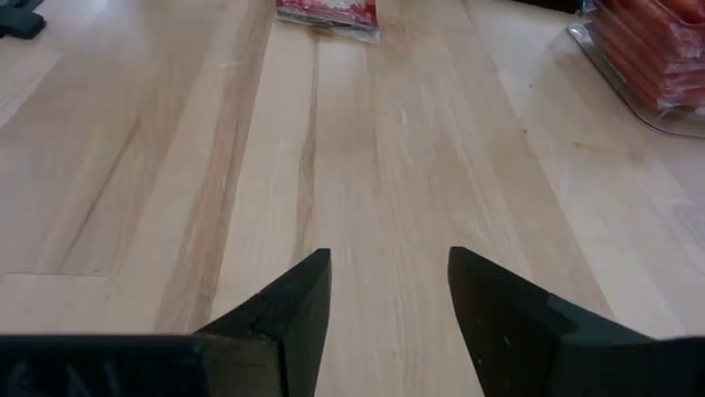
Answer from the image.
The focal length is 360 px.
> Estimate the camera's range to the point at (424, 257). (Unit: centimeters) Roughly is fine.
22 cm
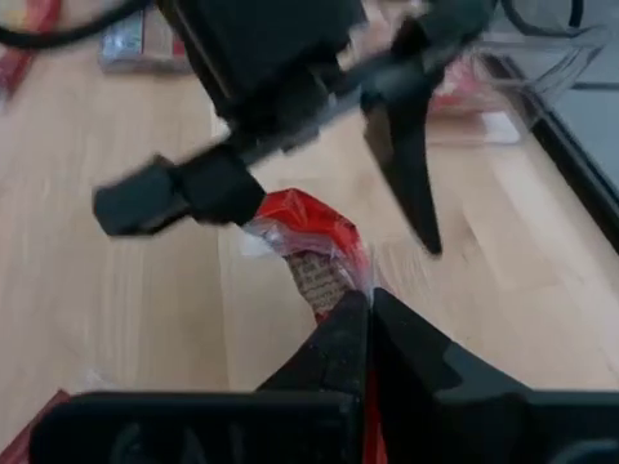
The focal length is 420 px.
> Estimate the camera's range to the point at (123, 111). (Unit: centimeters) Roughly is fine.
34 cm
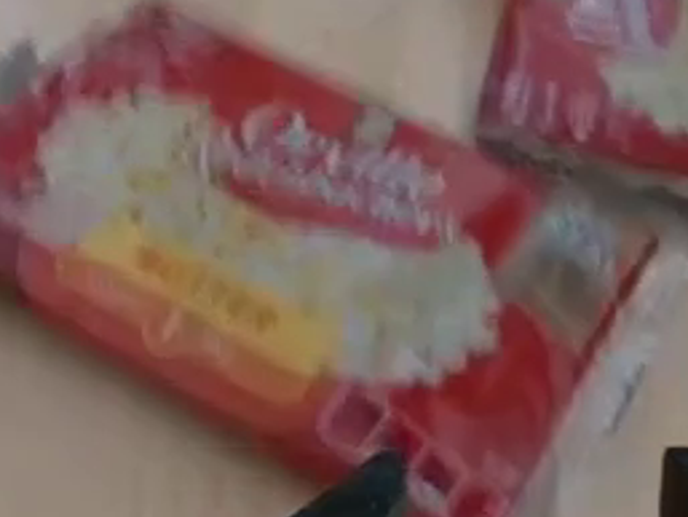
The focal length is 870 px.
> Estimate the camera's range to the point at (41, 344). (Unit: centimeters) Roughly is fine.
20 cm
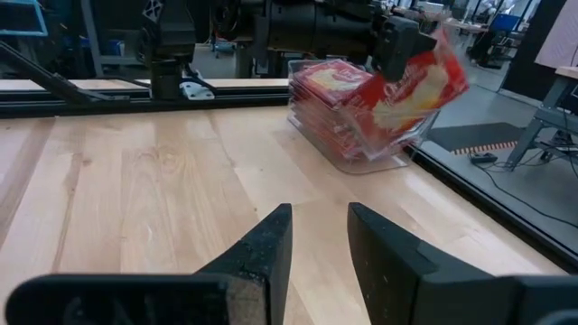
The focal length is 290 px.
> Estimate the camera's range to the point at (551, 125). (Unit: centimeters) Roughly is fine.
220 cm
